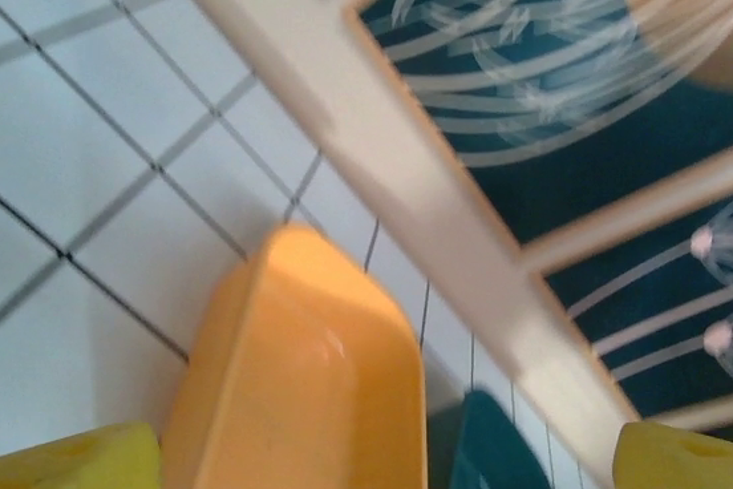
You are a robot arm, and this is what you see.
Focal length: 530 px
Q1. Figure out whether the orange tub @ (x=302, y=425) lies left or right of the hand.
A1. left

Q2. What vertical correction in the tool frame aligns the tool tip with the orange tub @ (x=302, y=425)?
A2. down by 18.8 cm

